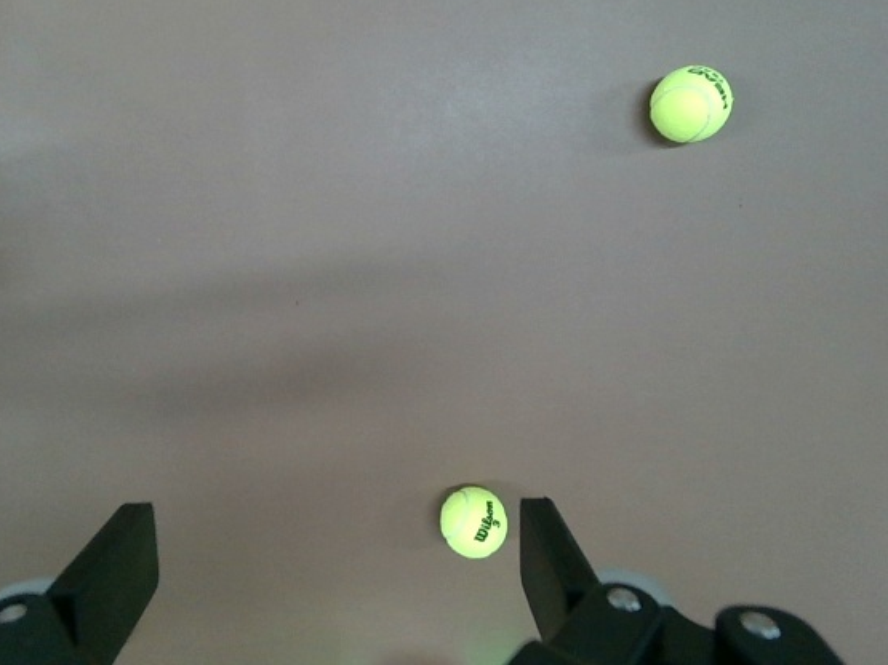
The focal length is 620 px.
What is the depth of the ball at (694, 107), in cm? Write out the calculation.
True size ~ 6.5 cm
Edges: (664, 77), (717, 130)
Size in the image = sqrt((717 - 664)**2 + (130 - 77)**2) = 75 px
Distance = focal length * true size / size in the image = 620 * 6.5 / 75 = 53.7 cm
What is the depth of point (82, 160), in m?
0.614
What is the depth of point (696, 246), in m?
0.607
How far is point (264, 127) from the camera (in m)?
0.601
